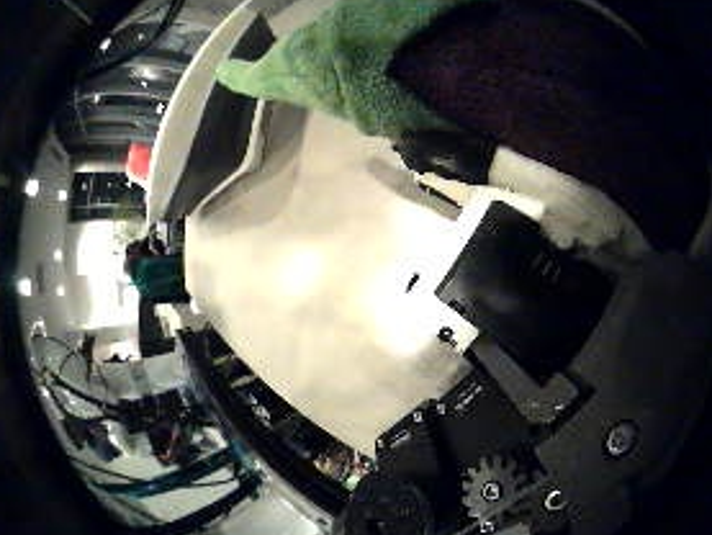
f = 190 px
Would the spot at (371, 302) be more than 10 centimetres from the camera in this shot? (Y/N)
Y
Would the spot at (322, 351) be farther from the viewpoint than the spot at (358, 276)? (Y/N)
Y
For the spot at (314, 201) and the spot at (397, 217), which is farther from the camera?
spot at (314, 201)
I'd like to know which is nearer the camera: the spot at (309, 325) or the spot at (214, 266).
spot at (309, 325)
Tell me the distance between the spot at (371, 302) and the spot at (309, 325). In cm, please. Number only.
7.1
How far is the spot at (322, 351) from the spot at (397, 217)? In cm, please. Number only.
13.1
